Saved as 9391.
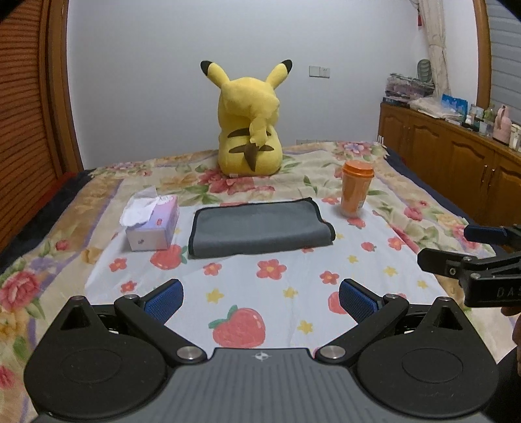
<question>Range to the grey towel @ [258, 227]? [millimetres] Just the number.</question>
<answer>523</answer>
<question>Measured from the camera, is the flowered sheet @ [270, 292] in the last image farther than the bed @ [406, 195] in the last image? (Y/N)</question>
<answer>N</answer>
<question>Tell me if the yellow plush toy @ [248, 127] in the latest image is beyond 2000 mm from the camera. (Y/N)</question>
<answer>N</answer>
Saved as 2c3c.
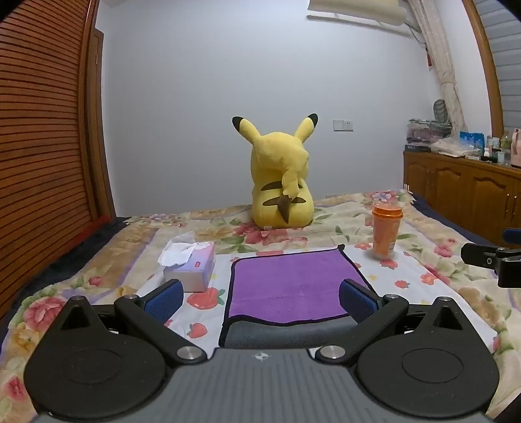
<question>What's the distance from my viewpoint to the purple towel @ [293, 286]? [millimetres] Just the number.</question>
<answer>488</answer>
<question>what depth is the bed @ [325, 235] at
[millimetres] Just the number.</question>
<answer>793</answer>
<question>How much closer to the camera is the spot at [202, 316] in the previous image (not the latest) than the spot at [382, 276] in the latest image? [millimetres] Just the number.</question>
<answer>154</answer>
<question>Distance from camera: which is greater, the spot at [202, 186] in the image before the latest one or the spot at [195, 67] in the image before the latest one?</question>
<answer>spot at [195, 67] in the image before the latest one</answer>
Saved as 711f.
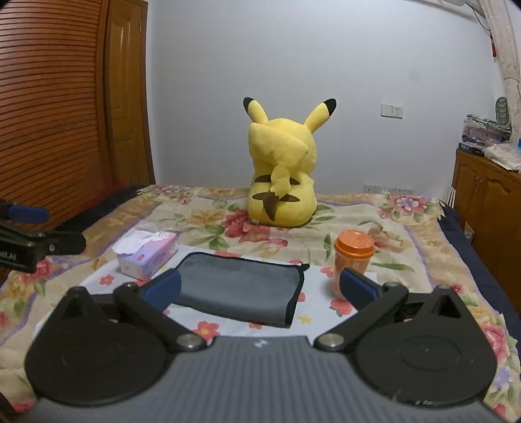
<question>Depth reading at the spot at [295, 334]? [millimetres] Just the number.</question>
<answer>389</answer>
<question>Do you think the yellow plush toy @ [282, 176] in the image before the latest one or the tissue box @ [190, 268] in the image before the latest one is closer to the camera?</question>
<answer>tissue box</answer>
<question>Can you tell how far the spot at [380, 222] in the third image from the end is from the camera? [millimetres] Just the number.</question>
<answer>575</answer>
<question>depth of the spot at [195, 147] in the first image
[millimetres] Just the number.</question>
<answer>1724</answer>
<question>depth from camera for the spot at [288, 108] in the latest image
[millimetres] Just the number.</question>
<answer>1596</answer>
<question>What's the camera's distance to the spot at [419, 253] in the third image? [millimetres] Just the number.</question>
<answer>616</answer>
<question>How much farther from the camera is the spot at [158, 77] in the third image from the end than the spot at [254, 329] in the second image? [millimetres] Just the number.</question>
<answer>1030</answer>
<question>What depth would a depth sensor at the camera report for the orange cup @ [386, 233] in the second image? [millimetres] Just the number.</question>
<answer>541</answer>
